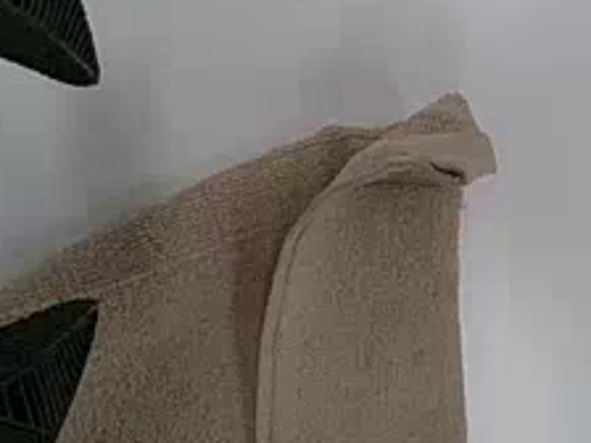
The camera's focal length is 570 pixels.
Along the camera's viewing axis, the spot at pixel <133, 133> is 22.6 centimetres out.
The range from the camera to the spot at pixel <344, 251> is 24.8 centimetres.
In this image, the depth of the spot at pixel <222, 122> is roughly 23.7 centimetres.
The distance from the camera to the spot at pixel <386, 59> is 25.7 centimetres.
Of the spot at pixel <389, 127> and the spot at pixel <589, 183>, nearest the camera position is the spot at pixel <389, 127>.
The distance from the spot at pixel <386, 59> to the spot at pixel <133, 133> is 11.7 centimetres.
